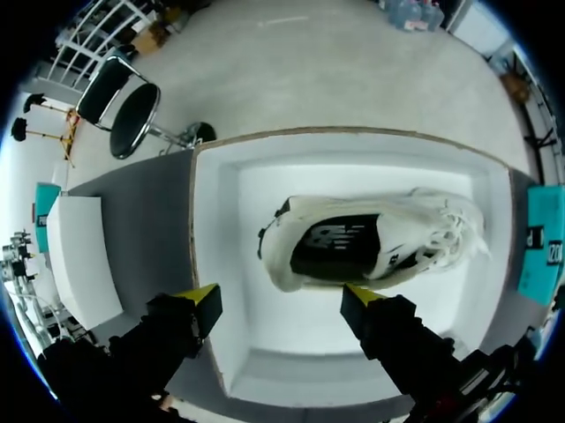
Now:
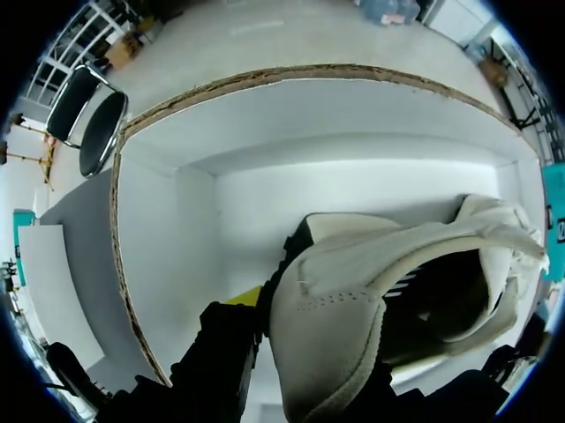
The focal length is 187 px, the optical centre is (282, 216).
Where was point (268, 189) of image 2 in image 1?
[276, 184]
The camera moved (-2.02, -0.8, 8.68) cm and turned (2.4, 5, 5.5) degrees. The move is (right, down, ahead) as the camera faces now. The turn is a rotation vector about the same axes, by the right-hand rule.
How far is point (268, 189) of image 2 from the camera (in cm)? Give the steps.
Same point in image 1: (276, 184)
Lens distortion: small
Corrected for the turn = (276, 184) rotated by (-2.4, -5, -5.5) degrees = (257, 193)
Shift in x = 257 − 268 = -11 px
Pixels from centre = 257 − 282 = -25 px
Depth = (focal length × move right − pixels from centre × move ahead) ÷ shift = (187 × (-2.02) − (-25) × 8.68) ÷ (-11) = (-377.74 − (-217)) ÷ (-11) = -160.74 ÷ (-11) = 14.6 cm
